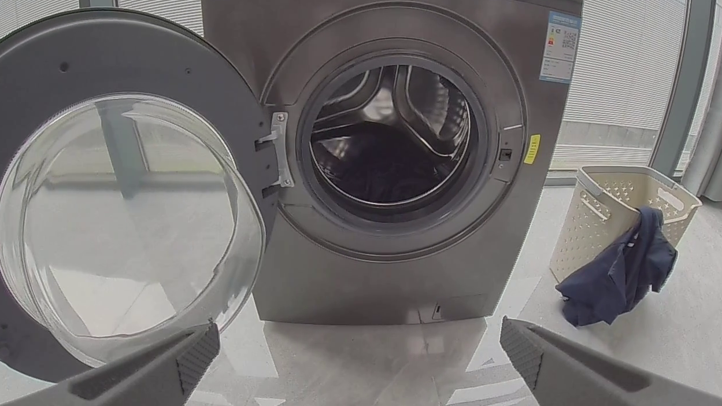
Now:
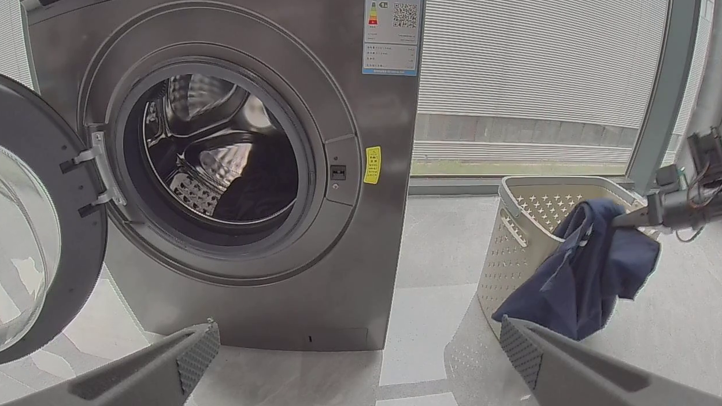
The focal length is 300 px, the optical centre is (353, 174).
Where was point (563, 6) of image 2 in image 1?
[600, 18]
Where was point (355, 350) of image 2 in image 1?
[469, 317]
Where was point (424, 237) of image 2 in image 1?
hidden
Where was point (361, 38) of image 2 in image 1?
[542, 53]
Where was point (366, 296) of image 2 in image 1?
[497, 263]
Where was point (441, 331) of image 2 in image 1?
[530, 299]
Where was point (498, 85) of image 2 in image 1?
hidden
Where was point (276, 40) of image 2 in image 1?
[483, 47]
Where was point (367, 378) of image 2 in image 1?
[485, 341]
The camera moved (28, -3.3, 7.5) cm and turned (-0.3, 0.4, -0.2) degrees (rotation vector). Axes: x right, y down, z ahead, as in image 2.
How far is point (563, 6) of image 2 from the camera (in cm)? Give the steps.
In image 1: (600, 18)
Lens distortion: too large to triangulate
Depth by eye ≈ 99.0 cm
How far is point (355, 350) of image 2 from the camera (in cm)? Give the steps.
In image 1: (469, 317)
Lens distortion: too large to triangulate
Depth by eye ≈ 61.5 cm
